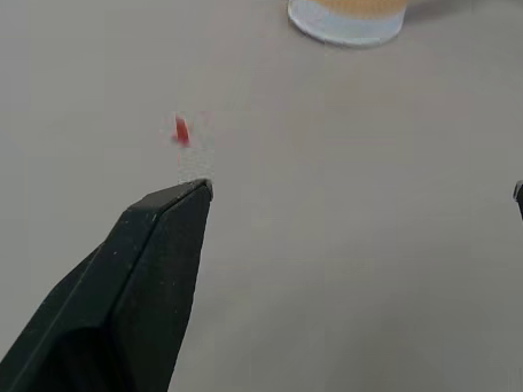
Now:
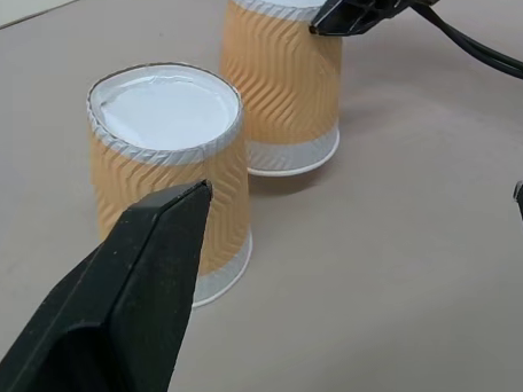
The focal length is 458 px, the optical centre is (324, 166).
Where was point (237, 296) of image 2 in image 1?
hidden
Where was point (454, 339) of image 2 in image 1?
[425, 234]
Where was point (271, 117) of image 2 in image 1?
moved
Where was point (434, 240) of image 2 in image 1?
[398, 143]
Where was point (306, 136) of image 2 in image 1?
moved
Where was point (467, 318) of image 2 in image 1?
[436, 213]
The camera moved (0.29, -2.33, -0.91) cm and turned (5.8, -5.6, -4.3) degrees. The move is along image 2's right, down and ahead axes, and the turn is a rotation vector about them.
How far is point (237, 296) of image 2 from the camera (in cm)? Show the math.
Match in image 1: hidden, so can't triangulate
Depth ≈ 19.8 cm
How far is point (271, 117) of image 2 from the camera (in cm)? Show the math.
Match in image 1: it moved, so can't triangulate
Depth ≈ 21.3 cm
